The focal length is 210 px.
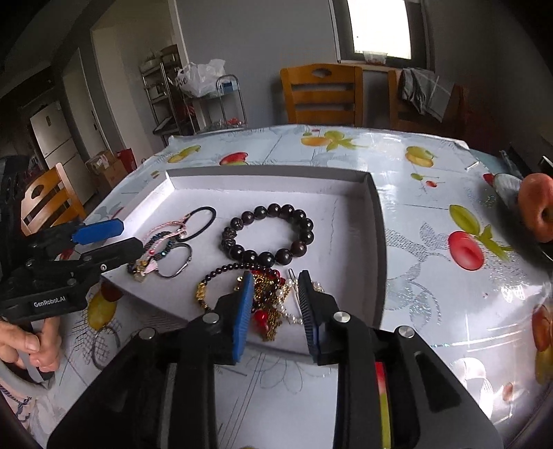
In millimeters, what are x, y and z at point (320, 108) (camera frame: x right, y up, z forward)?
(248, 626, 983)

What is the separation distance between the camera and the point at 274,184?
0.256 m

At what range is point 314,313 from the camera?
0.267 ft

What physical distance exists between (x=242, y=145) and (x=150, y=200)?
0.726ft

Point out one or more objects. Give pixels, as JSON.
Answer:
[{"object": "black bead bracelet", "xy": [268, 233]}]

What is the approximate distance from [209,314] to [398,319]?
135 mm

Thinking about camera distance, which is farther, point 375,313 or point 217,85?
point 217,85

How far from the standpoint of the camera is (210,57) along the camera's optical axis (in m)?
0.939

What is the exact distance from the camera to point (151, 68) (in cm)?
152.9

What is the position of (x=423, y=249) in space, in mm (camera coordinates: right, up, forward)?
(145, -22, 168)

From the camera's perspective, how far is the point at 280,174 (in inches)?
9.68

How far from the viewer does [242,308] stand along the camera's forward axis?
3.30 inches

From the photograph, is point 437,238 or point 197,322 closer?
point 197,322

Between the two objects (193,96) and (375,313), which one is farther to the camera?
(193,96)

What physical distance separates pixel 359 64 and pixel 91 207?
3334mm

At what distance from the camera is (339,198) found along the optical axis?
9.20 inches

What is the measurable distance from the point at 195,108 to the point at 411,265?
1.538m

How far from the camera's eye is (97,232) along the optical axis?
15.9cm
